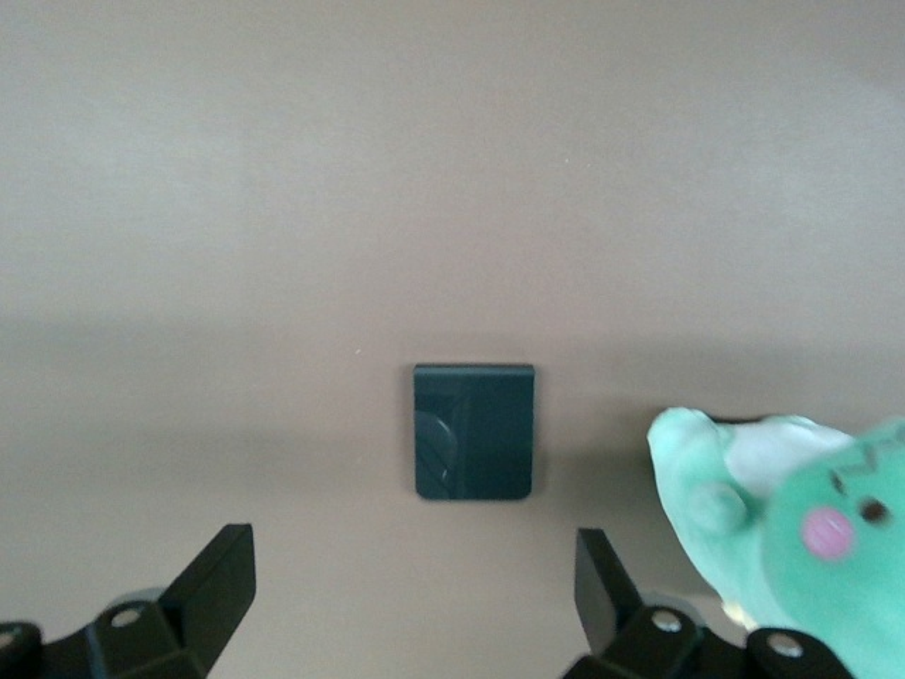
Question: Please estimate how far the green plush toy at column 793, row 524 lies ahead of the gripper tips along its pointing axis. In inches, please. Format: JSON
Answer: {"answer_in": 1.6}

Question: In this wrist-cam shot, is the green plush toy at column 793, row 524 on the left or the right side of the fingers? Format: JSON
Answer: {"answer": "right"}

